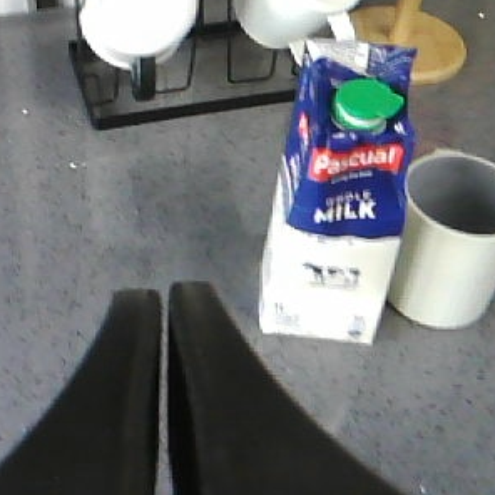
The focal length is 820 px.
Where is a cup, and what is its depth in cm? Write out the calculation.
Location: (470, 211)
Edges: (449, 328), (476, 156)
Apparent size = sqrt((476 - 449)**2 + (328 - 156)**2) = 174 px
Physical size ~ 11.8 cm
Distance from the camera = focal length * physical size / apparent size = 820 * 11.8 / 174 = 55.6 cm
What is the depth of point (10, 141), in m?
0.718
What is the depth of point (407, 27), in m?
0.832
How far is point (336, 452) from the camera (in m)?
0.073
